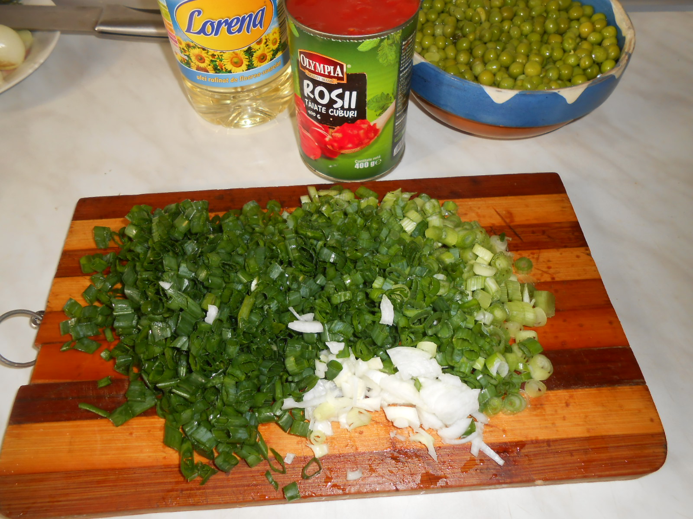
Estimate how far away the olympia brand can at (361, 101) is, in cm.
32.6
